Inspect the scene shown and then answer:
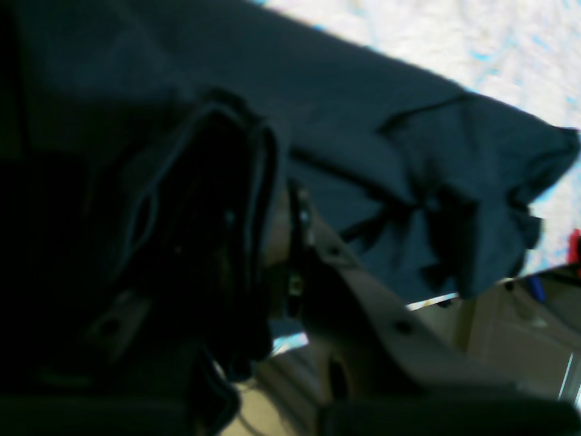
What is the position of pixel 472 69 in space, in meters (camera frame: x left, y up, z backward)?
(-0.163, 0.133, -0.310)

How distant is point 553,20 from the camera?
1.235ft

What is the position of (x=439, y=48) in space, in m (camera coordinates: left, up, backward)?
(-0.119, 0.138, -0.277)

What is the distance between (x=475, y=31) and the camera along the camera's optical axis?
0.986ft

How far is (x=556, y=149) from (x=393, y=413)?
0.44m

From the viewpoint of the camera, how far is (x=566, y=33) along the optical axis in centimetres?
39.9

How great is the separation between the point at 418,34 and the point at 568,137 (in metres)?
0.25

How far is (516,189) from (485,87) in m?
0.11

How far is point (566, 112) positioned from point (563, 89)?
33 mm

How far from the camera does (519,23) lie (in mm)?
339

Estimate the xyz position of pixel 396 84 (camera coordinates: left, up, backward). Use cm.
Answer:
(-6.8, 8.7, -22.1)

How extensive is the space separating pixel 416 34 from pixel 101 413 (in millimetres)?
298

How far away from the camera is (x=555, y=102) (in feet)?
1.38

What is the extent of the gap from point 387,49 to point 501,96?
0.579 ft

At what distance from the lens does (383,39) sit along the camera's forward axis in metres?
0.24

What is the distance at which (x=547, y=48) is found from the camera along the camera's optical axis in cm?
38.1

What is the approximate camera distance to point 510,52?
34.0 cm

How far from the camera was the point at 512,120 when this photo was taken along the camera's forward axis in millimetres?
333
